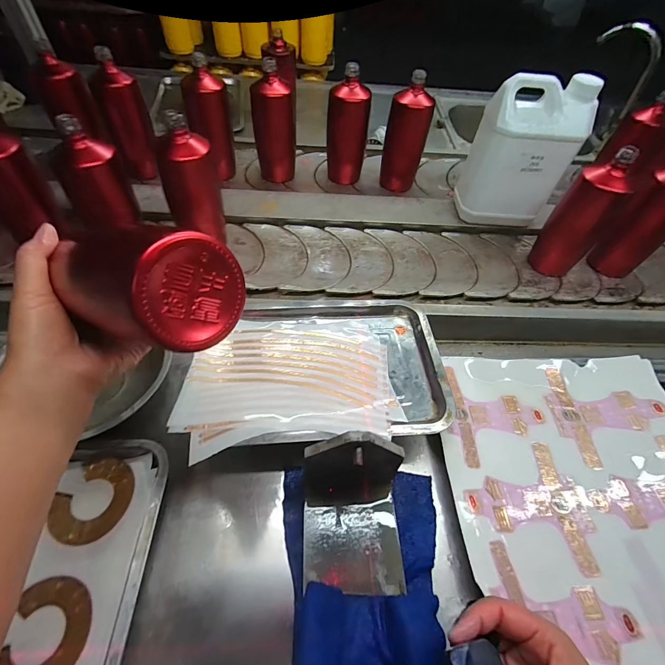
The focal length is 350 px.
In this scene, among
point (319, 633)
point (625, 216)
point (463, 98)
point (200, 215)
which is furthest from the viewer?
point (463, 98)

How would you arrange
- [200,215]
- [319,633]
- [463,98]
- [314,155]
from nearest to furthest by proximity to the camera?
1. [319,633]
2. [200,215]
3. [314,155]
4. [463,98]

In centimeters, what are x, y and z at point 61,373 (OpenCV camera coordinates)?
(-18.8, 2.8, 24.2)

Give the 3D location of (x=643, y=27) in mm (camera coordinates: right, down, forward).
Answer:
(788, -773, 887)

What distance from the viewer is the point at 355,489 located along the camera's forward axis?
1.278 feet

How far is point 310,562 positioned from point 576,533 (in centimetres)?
29.2

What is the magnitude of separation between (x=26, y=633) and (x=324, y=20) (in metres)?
1.596

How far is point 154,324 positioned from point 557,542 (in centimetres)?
45.5

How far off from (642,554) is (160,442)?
544 mm

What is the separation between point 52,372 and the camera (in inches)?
9.39

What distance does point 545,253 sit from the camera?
0.635 meters

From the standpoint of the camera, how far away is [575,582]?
36.1 cm

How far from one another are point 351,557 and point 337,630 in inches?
2.45

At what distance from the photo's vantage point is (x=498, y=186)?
615mm

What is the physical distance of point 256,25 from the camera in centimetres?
115.7

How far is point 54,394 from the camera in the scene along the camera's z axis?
0.237m

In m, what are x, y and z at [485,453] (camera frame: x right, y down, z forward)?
(0.185, 0.147, 0.425)

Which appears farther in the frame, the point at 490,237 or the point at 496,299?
the point at 490,237

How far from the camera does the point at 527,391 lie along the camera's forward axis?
494 millimetres

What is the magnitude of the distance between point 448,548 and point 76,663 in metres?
0.352

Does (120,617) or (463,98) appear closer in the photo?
(120,617)

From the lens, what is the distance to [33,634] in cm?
30.7

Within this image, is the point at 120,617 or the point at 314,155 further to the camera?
the point at 314,155
